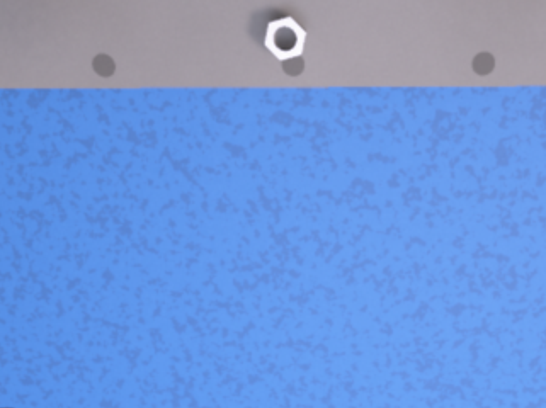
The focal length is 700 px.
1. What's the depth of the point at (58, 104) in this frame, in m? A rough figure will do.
About 0.21 meters.
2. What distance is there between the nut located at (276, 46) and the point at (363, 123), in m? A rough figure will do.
About 0.03 meters.
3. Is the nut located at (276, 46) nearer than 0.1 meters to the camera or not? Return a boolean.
False
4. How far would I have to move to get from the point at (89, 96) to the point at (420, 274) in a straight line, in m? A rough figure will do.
About 0.11 meters.
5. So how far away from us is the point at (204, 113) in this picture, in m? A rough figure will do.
About 0.21 meters.
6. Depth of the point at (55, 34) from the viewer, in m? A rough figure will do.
About 0.20 meters.
